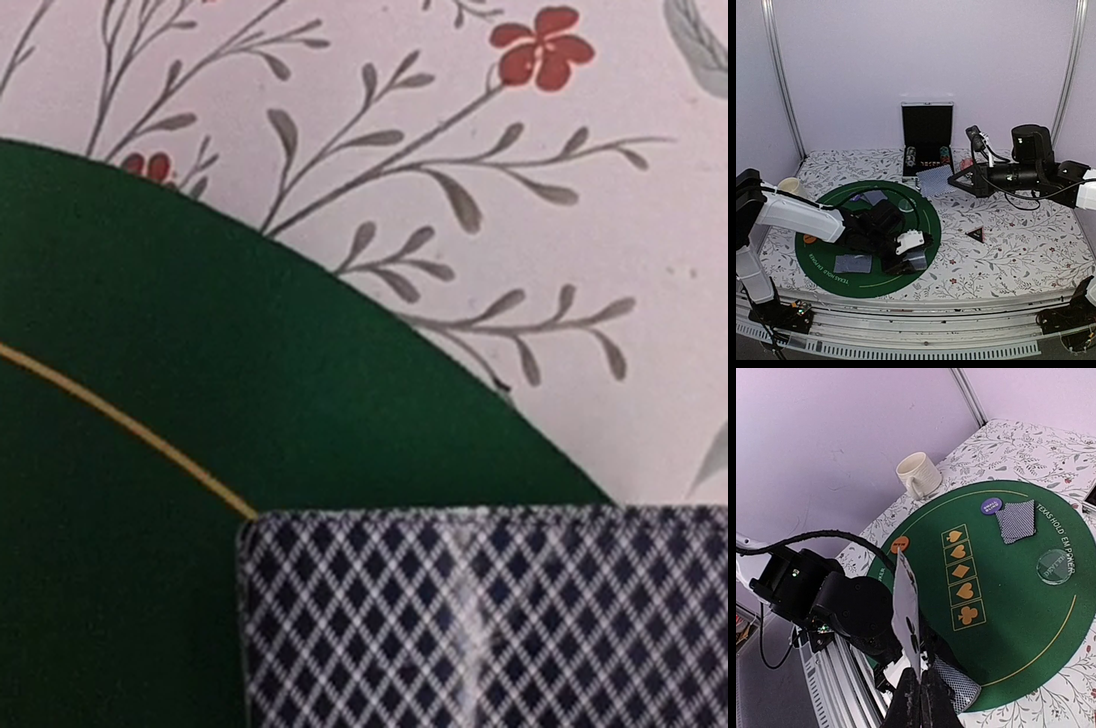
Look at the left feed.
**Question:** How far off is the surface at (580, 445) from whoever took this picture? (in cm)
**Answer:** Estimated at 11.1 centimeters.

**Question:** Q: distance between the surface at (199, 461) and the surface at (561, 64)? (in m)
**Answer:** About 0.088 meters, straight-line.

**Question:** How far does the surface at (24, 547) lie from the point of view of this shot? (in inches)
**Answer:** About 4.8 inches from the camera.

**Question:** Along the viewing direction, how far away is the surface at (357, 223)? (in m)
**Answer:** The camera is 0.125 meters from the surface at (357, 223).

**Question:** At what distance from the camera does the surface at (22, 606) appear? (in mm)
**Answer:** I'd say 121 millimeters.

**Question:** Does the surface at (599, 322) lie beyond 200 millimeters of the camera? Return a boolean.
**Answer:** false

